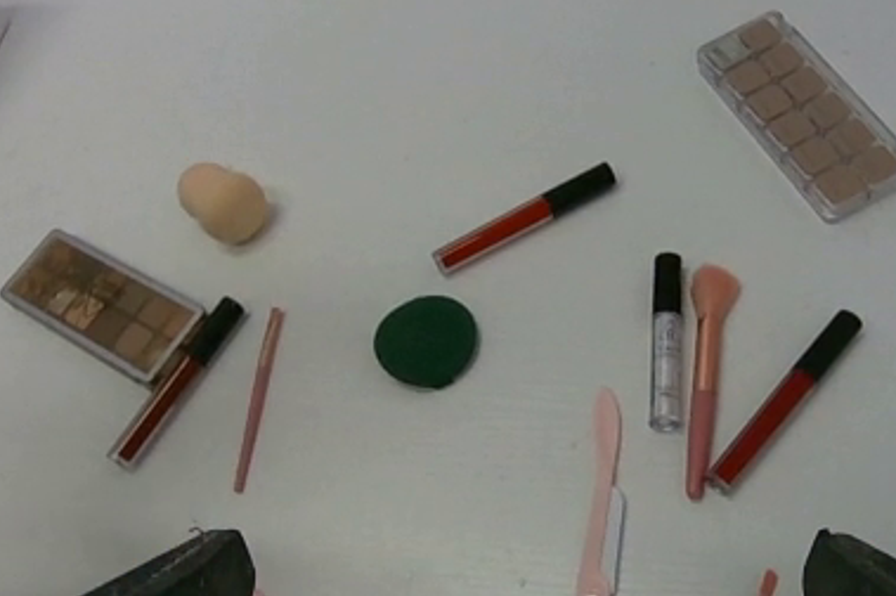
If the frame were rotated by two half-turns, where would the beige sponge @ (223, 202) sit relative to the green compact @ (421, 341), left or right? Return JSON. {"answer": "left"}
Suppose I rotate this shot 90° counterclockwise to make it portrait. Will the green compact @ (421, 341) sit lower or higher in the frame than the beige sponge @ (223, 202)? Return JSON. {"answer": "higher"}
